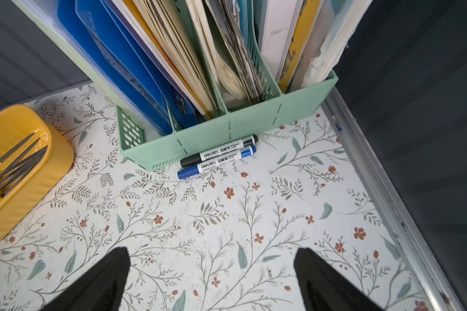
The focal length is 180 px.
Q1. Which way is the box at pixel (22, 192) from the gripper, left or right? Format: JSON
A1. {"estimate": "left"}

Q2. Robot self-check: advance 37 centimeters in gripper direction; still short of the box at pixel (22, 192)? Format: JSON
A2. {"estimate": false}

